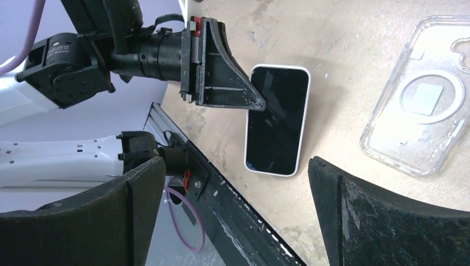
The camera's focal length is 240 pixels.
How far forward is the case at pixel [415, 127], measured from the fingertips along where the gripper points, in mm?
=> Approx. 78 millimetres
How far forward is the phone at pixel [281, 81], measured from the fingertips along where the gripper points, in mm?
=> Approx. 159 millimetres
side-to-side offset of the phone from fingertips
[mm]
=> Right by 54 millimetres
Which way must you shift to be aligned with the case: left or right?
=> Right
